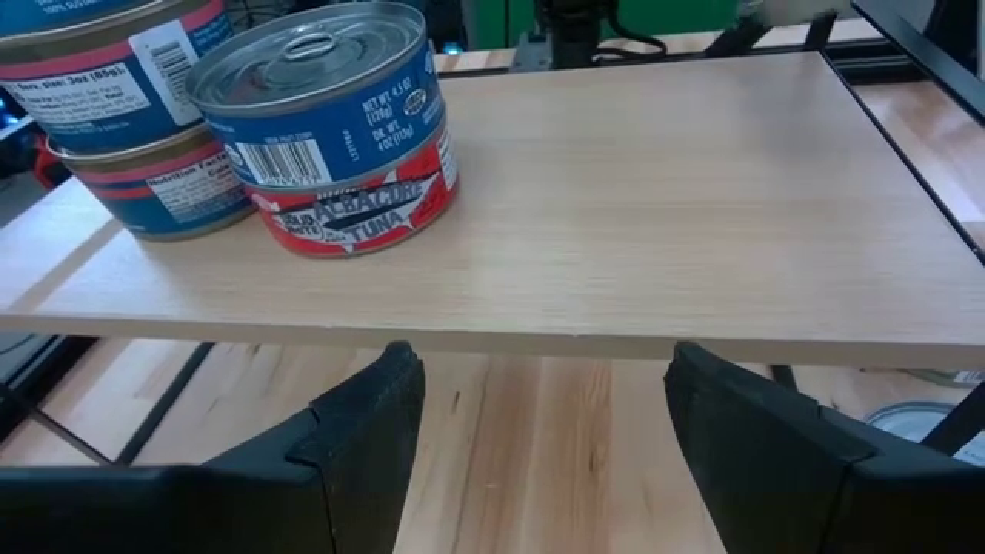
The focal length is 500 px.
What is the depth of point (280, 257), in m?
0.19
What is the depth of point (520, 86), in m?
0.28
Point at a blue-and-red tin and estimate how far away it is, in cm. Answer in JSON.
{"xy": [333, 131], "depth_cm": 15.3}
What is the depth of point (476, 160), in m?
0.23
